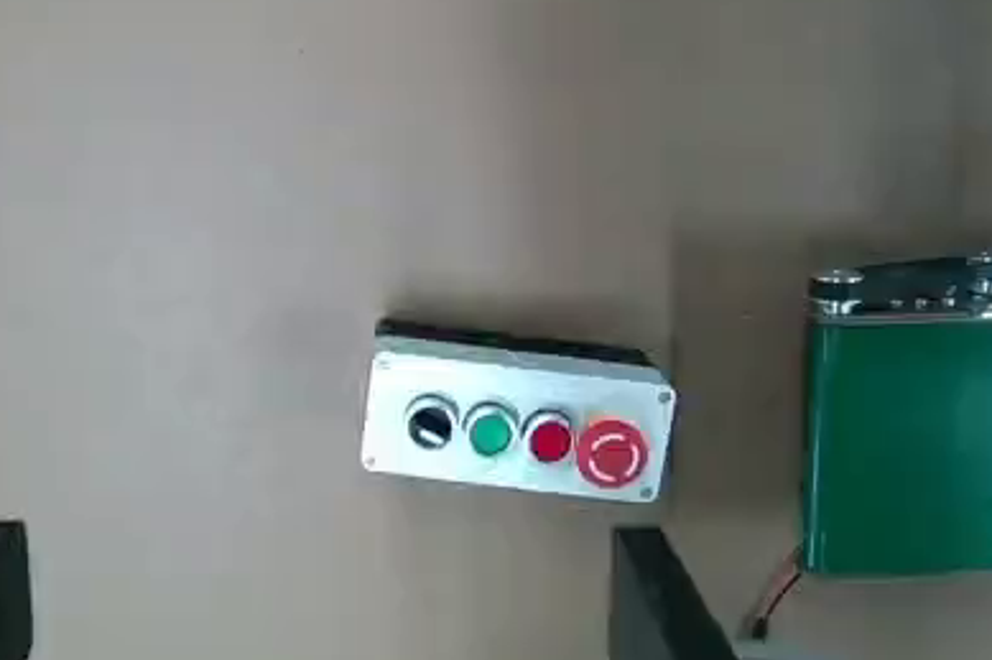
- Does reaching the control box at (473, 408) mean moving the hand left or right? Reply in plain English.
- The answer is right.
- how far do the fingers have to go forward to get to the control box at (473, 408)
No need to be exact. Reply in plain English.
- 39 centimetres along the approach axis.
